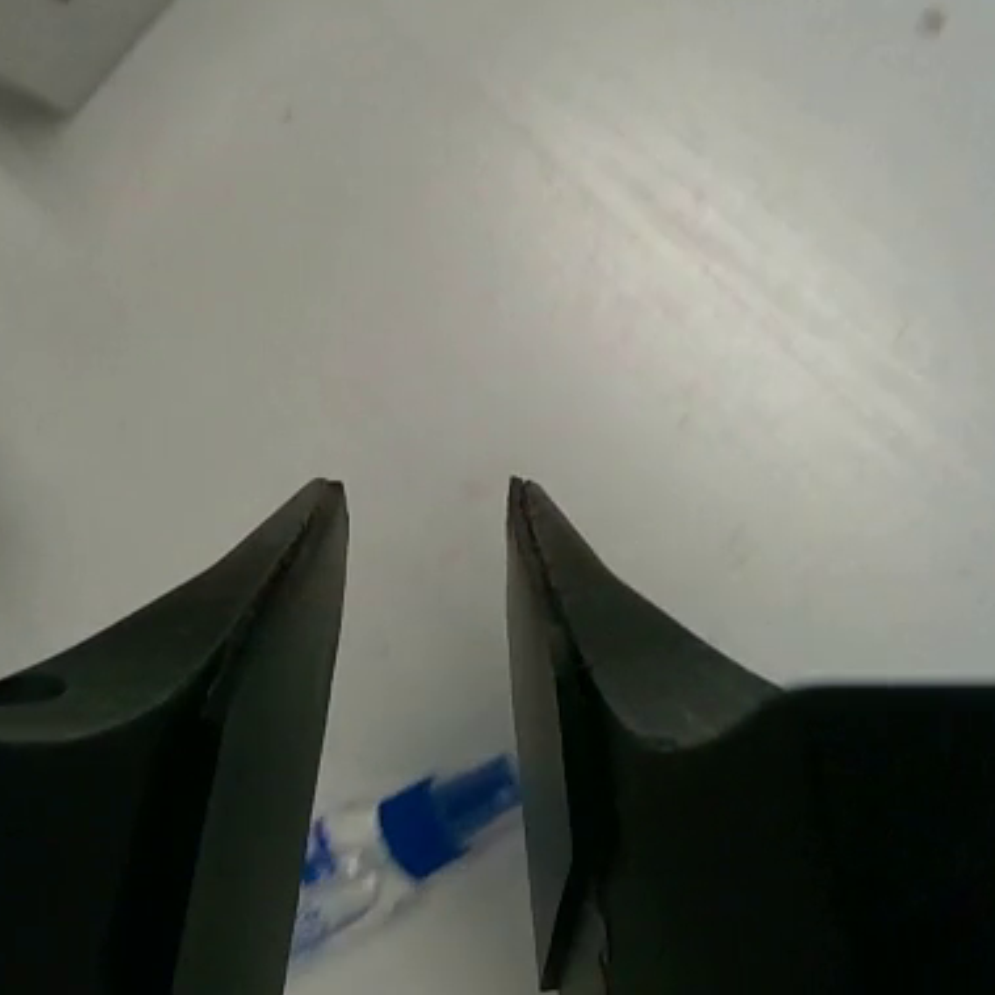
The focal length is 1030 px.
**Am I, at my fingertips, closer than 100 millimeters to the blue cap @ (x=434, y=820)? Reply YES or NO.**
NO

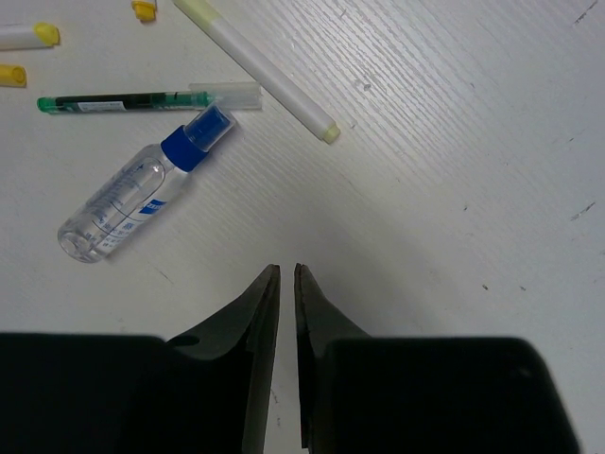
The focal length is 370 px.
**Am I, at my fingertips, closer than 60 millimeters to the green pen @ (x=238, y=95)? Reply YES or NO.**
NO

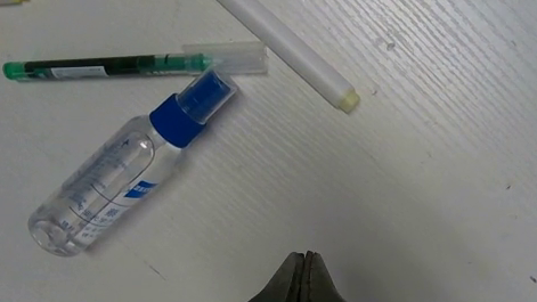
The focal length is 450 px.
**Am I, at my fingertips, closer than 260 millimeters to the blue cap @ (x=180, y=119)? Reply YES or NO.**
YES

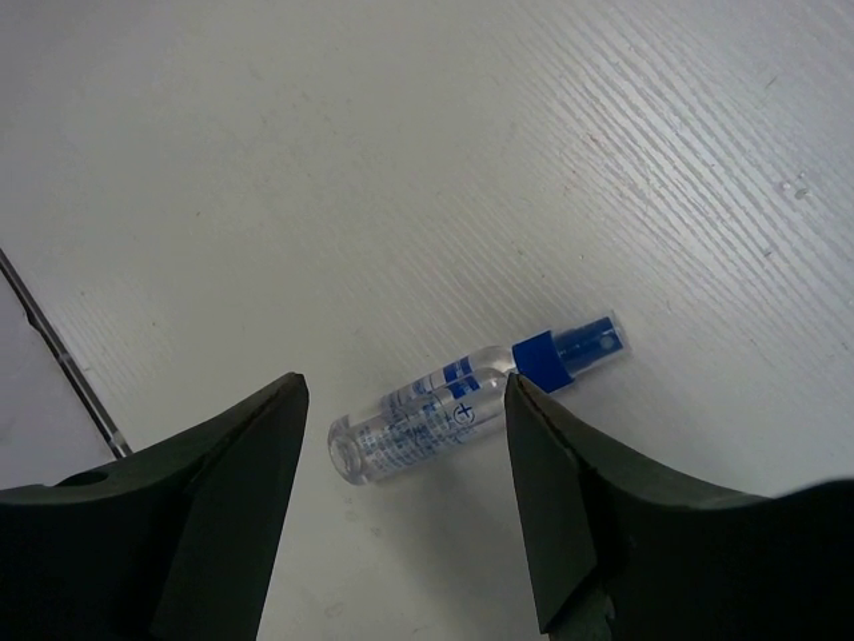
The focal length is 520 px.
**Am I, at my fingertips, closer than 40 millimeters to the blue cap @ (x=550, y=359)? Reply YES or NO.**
NO

